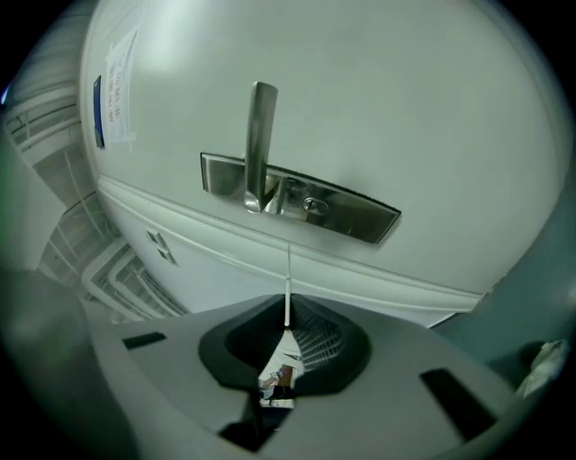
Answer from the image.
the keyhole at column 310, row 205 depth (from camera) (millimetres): 197
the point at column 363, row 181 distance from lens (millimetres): 167
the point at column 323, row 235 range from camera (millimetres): 237
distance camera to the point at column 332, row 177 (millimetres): 175
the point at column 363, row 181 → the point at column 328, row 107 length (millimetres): 104
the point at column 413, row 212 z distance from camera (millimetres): 171
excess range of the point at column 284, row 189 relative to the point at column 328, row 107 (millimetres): 66
